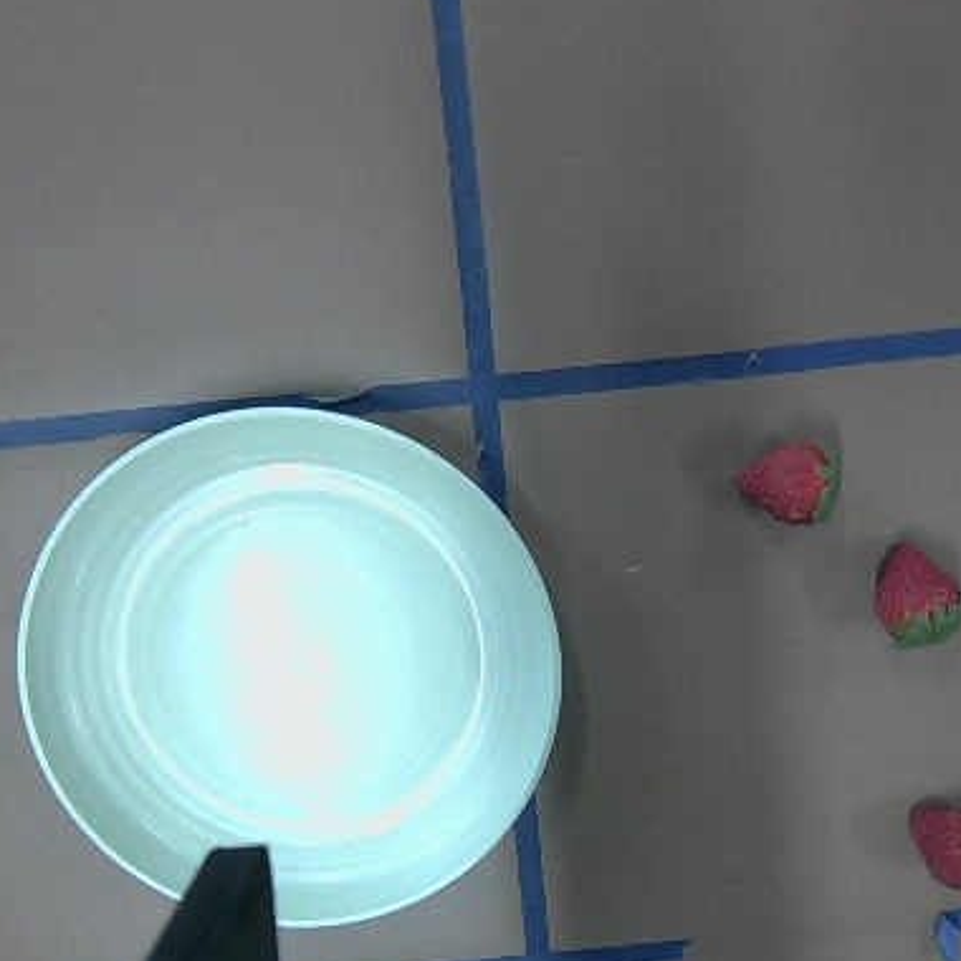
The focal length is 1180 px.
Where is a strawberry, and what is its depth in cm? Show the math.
Pixel: (792, 479)
Endpoints: (764, 457), (833, 508)
Size in the image = sqrt((833 - 764)^2 + (508 - 457)^2) = 86 px
Real size: about 3.1 cm
Distance = focal length * real size / size in the image = 1180 * 3.1 / 86 = 42.5 cm
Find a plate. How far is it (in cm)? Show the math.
Pixel: (287, 643)
Endpoints: (25, 596), (552, 731)
Size in the image = sqrt((552 - 25)^2 + (731 - 596)^2) = 544 px
Real size: about 19.8 cm
Distance = focal length * real size / size in the image = 1180 * 19.8 / 544 = 42.9 cm
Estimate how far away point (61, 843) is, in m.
0.47
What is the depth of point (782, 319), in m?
0.43
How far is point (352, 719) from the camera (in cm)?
45.9
